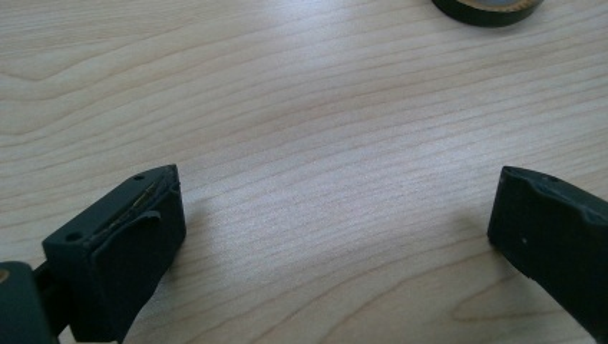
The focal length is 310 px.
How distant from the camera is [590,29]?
0.424 feet

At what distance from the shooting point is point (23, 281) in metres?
0.049

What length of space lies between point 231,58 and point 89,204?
7.5 centimetres

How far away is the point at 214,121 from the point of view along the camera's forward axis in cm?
11.5

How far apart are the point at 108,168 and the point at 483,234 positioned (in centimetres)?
12.7

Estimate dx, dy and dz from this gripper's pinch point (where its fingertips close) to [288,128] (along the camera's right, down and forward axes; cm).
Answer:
(-1.5, -1.8, 0.2)

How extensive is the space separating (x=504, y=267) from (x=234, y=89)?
0.109 meters

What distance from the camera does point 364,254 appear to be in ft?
0.311

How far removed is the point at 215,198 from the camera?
103 millimetres

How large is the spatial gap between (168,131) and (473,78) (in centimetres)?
11.8

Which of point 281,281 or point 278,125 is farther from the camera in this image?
point 278,125

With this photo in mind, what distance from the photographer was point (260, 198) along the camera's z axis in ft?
0.337

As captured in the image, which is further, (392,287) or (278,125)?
(278,125)

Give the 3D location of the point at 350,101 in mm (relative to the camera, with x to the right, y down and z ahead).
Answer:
(17, -27, 117)

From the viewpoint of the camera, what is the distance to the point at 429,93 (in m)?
0.118

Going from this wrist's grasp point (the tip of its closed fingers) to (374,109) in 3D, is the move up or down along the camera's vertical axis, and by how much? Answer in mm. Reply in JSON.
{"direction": "up", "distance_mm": 25}

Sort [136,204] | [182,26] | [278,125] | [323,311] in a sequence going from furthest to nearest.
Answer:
1. [182,26]
2. [278,125]
3. [323,311]
4. [136,204]

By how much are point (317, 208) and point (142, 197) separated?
0.052m

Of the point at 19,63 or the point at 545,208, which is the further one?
the point at 19,63

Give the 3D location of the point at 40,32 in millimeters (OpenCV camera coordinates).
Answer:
(-115, -61, 135)

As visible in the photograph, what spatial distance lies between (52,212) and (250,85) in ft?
0.264

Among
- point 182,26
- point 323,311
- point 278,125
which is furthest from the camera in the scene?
point 182,26

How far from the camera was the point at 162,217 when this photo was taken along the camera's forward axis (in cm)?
7.3

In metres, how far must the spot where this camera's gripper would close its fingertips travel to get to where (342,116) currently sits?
0.023

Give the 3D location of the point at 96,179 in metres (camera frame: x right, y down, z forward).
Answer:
(-0.072, 0.003, 0.107)

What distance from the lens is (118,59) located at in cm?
12.8

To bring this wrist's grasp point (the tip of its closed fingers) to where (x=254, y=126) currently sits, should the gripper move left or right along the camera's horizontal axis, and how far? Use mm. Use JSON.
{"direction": "left", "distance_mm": 28}
